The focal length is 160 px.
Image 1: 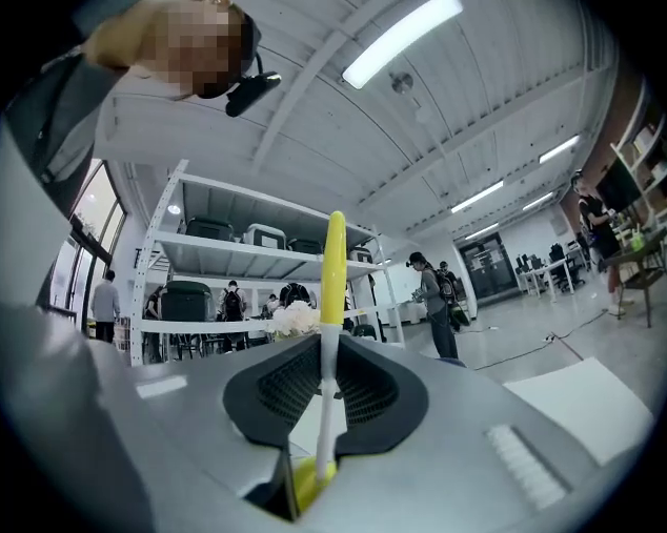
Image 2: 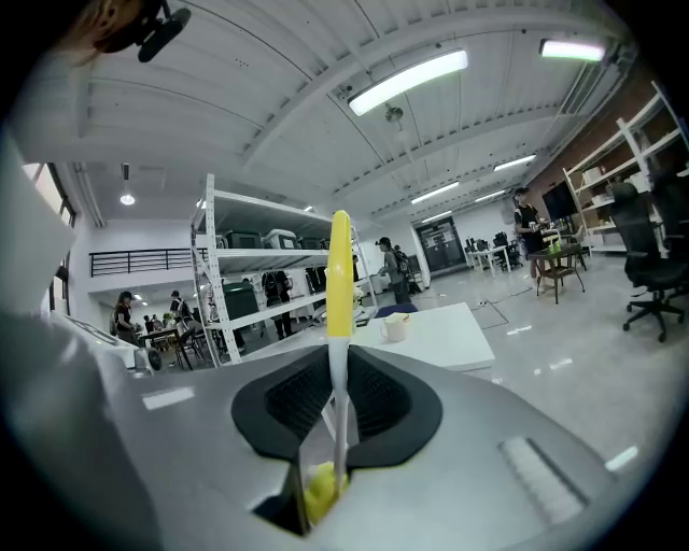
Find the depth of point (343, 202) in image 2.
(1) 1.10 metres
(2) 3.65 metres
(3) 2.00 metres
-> (2) 3.65 metres
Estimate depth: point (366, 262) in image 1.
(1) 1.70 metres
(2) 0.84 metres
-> (1) 1.70 metres
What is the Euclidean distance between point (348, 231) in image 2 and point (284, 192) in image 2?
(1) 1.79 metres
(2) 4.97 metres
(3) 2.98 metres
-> (3) 2.98 metres
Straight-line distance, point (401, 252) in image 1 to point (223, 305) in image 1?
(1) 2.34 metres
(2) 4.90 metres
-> (2) 4.90 metres
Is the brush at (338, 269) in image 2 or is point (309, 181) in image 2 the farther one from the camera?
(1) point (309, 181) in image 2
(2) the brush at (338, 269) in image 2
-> (1) point (309, 181) in image 2
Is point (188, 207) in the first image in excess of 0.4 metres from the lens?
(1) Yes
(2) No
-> (1) Yes
